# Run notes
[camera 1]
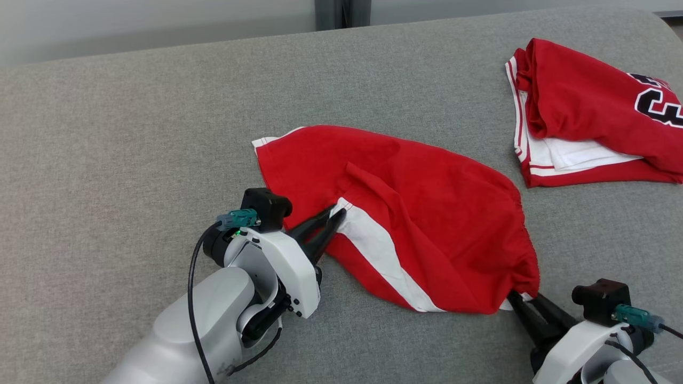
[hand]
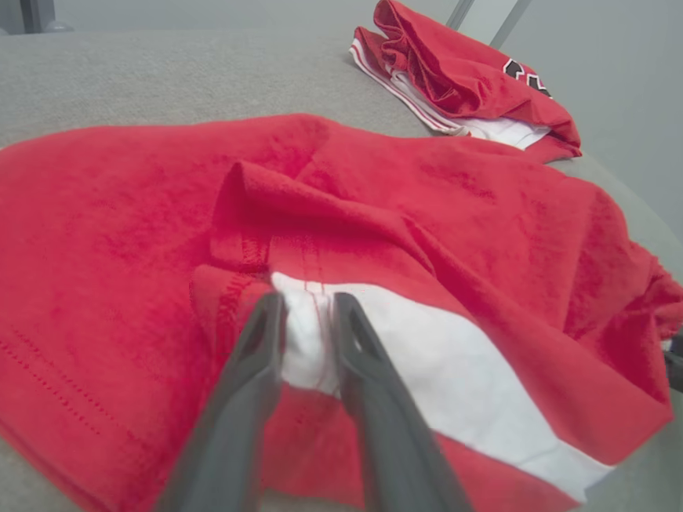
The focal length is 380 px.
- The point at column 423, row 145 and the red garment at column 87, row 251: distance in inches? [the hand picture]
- About 7 in.
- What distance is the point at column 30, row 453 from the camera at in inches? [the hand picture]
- About 4 in.
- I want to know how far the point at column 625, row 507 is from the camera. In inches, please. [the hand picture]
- About 7 in.
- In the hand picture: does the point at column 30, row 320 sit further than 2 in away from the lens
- Yep.
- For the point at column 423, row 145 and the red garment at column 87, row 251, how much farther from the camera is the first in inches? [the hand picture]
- About 4 in.
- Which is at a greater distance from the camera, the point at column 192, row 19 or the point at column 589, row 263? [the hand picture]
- The point at column 192, row 19.
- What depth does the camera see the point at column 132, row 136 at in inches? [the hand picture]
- About 6 in.
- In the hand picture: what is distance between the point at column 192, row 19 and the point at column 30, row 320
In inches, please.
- About 25 in.
